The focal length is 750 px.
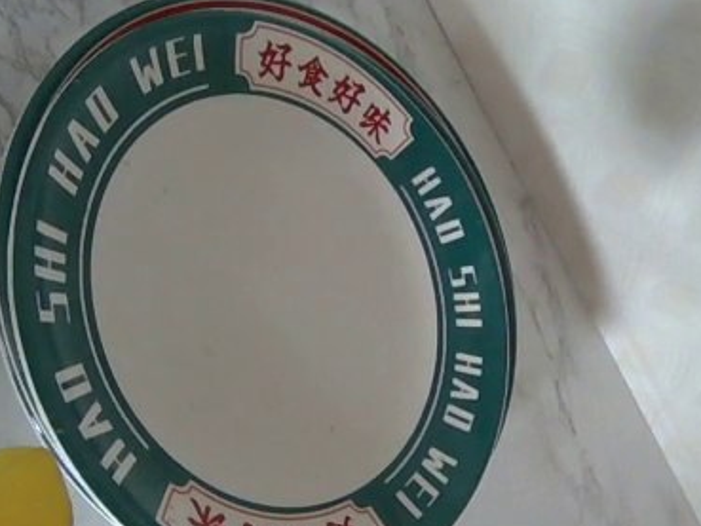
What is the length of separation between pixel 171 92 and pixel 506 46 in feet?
0.64

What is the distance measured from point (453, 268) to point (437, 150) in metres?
0.05

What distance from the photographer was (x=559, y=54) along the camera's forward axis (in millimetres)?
346

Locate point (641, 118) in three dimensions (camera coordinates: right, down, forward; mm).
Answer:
(136, -67, 334)

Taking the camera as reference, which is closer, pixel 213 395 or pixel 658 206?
pixel 213 395

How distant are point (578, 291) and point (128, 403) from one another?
0.894ft

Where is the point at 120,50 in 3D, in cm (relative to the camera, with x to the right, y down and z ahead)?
(-6.5, -6.1, 22.1)

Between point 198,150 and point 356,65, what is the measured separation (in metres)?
0.08

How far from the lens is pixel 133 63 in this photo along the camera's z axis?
22.2 centimetres

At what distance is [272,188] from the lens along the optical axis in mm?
251

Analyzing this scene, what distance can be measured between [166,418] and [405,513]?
0.09 meters

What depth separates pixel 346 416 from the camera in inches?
9.77

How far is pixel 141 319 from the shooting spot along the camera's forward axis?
211 millimetres

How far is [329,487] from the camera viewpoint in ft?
0.76

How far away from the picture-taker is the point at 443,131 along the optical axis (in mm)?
297

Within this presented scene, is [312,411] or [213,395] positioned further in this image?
[312,411]

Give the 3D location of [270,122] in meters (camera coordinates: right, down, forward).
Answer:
(-0.026, -0.047, 0.252)

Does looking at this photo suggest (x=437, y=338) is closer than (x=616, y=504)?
Yes

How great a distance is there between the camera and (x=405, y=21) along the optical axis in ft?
1.18

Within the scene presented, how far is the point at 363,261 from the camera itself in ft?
0.89

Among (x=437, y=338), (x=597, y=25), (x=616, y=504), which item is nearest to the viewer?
(x=437, y=338)

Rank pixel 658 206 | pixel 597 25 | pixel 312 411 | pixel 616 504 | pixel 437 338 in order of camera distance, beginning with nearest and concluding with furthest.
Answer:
1. pixel 312 411
2. pixel 437 338
3. pixel 597 25
4. pixel 658 206
5. pixel 616 504

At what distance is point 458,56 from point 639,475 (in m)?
0.25
